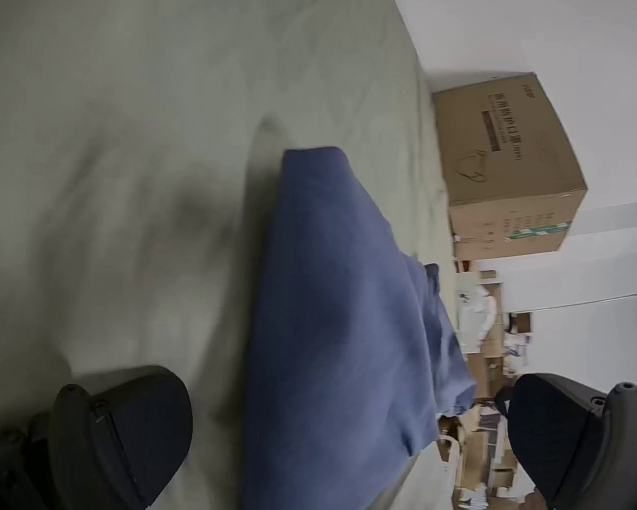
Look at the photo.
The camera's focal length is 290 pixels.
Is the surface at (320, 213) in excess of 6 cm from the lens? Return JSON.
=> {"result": true}
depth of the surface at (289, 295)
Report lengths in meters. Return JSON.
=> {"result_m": 0.100}
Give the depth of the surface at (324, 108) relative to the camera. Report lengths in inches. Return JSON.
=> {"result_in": 7.2}
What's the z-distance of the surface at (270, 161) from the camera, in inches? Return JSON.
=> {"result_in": 5.2}
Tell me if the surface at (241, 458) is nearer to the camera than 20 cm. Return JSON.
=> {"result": true}
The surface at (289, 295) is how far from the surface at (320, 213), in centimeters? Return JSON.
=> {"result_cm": 3.1}
